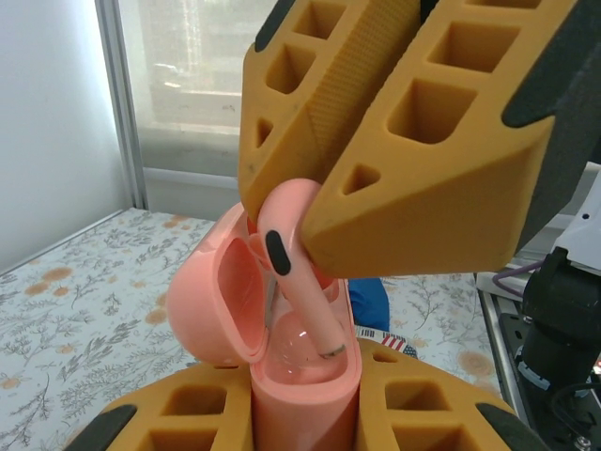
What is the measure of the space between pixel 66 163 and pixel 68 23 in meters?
0.251

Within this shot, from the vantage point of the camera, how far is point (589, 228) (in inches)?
13.03

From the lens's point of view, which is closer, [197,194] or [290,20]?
[290,20]

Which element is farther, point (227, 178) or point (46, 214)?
point (227, 178)

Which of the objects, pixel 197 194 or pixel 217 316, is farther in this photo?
pixel 197 194

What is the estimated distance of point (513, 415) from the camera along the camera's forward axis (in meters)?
0.063

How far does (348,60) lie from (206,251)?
46 mm

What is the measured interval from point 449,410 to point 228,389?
0.041 meters

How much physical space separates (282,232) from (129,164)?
2.819ft

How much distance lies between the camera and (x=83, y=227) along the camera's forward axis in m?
0.770

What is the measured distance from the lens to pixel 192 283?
2.60 inches

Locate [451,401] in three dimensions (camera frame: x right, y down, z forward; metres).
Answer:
(0.028, 0.032, 0.067)

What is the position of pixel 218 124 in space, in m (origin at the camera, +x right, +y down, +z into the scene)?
(-0.171, -0.221, 0.807)

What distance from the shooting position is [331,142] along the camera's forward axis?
0.079 m

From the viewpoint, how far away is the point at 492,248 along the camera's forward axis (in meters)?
0.062

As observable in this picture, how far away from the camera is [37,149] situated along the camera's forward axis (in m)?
0.648

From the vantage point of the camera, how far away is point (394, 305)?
0.525 m
